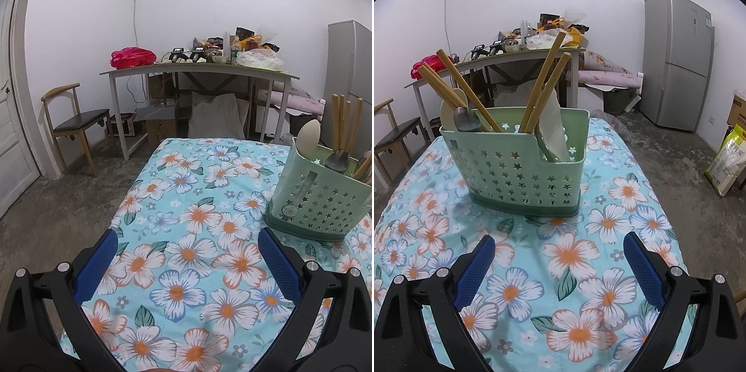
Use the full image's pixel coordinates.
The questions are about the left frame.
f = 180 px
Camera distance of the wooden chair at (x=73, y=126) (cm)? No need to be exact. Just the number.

101

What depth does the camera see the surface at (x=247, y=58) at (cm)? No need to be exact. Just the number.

80

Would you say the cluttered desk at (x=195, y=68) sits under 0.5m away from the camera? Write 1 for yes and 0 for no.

0

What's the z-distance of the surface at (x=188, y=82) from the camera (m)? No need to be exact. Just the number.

1.83

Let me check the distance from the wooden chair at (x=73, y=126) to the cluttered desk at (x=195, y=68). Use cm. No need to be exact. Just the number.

91

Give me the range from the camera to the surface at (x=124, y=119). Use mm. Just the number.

1671

